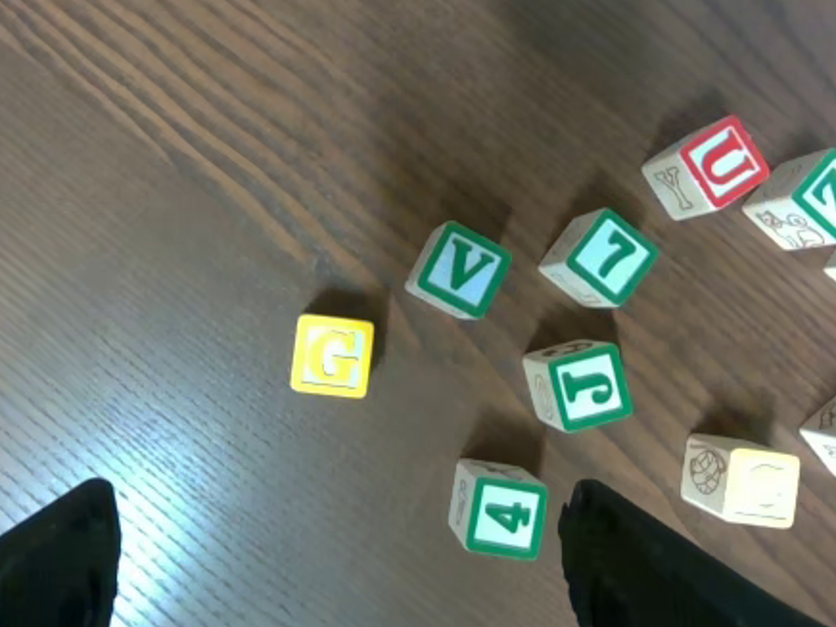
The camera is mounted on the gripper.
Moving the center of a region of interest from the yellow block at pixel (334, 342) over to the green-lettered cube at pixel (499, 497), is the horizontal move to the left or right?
right
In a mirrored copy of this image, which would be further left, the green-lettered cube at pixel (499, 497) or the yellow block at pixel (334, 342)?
the green-lettered cube
